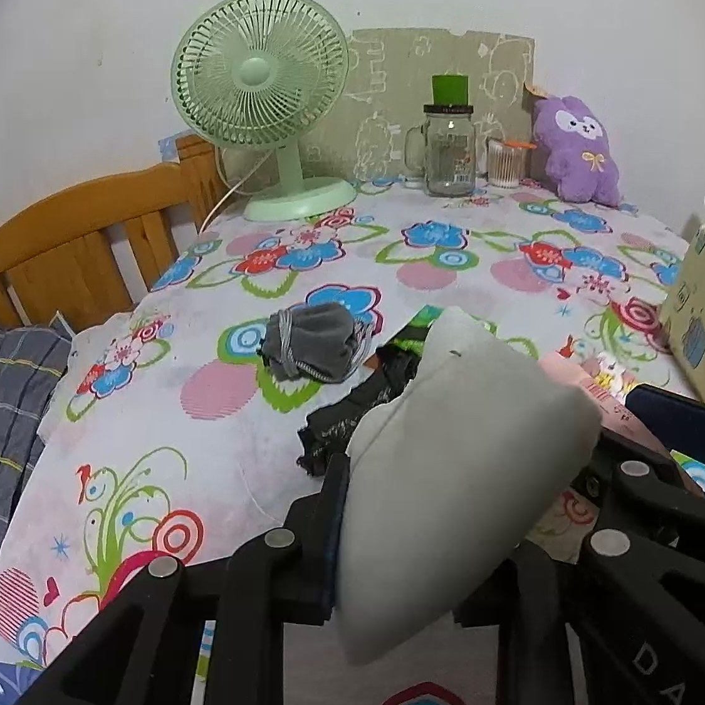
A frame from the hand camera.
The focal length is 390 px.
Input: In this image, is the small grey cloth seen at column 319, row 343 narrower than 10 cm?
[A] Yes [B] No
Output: [A] Yes
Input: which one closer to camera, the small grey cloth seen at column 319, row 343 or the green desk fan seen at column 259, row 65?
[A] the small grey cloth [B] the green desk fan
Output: [A] the small grey cloth
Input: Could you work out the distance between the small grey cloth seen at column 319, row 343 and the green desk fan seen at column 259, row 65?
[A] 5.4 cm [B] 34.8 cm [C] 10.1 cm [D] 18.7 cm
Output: [B] 34.8 cm
